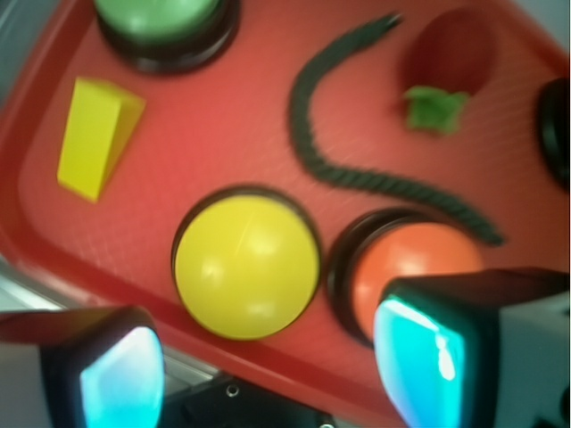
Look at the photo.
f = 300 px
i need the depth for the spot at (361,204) 17.7 cm
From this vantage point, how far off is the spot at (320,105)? 17.5 cm
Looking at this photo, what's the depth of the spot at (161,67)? 15.9 cm
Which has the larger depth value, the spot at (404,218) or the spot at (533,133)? the spot at (533,133)
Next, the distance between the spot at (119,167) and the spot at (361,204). 14.5 cm
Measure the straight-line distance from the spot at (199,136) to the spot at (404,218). 12.4 cm
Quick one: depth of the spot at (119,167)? 16.9 cm
